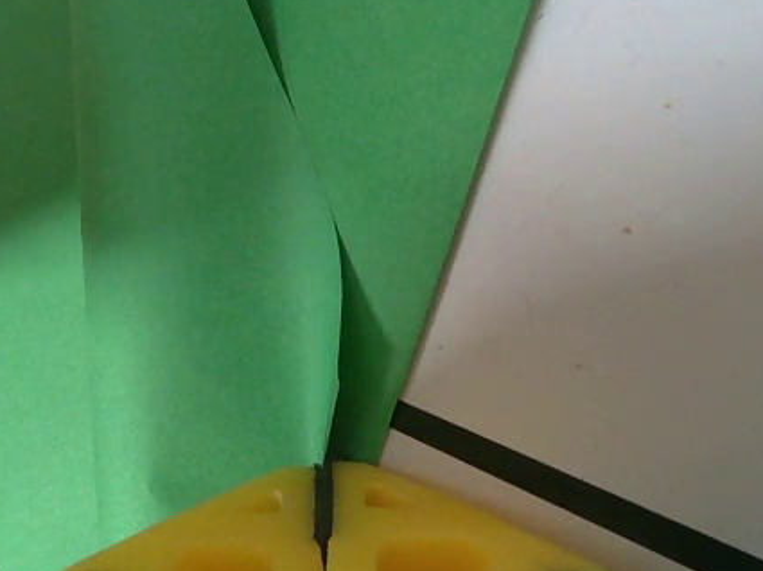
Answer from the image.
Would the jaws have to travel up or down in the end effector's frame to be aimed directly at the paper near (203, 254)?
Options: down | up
up
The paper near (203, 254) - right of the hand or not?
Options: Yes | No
No
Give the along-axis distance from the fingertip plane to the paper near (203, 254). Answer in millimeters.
20 mm
